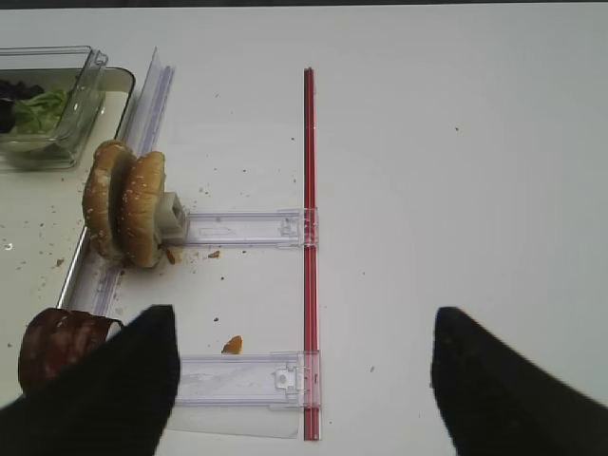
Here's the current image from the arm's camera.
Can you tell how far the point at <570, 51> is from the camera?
Roughly 563 millimetres from the viewpoint.
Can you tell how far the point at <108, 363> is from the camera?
Roughly 87 millimetres from the viewpoint.
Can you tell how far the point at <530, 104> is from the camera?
Roughly 506 millimetres from the viewpoint.
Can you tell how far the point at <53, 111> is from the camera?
Roughly 455 millimetres from the viewpoint.
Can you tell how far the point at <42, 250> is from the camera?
Roughly 399 millimetres from the viewpoint.
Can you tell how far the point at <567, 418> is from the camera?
Roughly 70 millimetres from the viewpoint.
